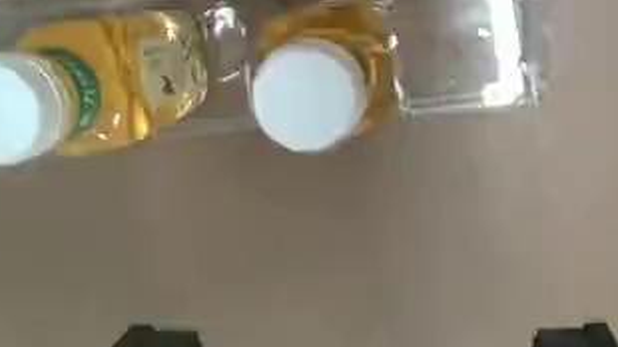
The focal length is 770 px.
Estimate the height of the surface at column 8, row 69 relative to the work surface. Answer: 0.161 meters
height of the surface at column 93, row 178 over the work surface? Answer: 0.000 meters
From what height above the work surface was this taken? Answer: 0.433 meters
